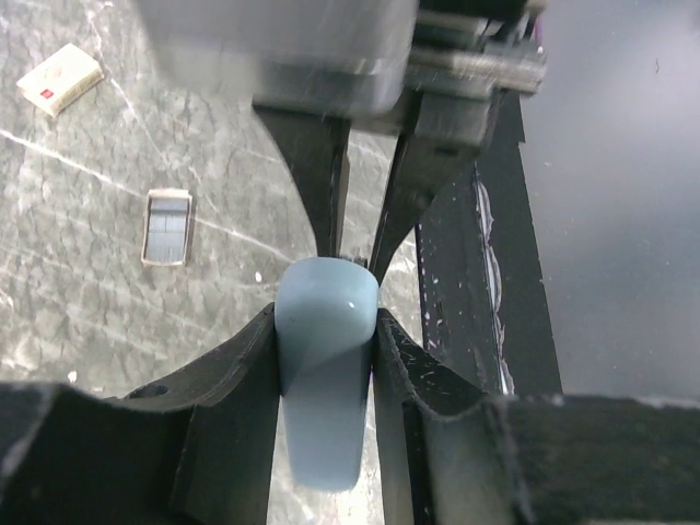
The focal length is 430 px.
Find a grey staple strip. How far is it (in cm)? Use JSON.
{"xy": [167, 226], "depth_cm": 32.6}
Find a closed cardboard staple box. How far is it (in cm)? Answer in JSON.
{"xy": [60, 80], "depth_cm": 33.4}
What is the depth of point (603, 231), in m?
0.421
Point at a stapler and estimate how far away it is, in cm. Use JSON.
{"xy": [323, 383], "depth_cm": 12.6}
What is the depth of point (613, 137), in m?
0.466
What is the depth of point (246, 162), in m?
0.365
